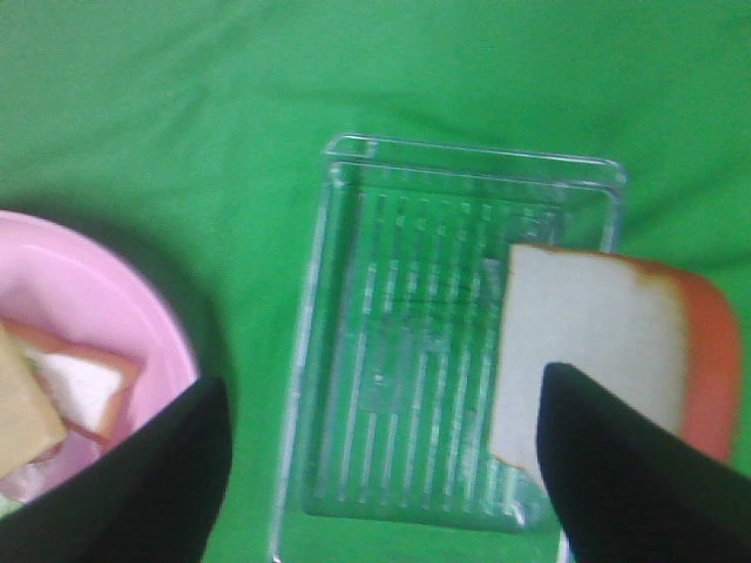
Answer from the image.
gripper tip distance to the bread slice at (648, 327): 4.5 in.
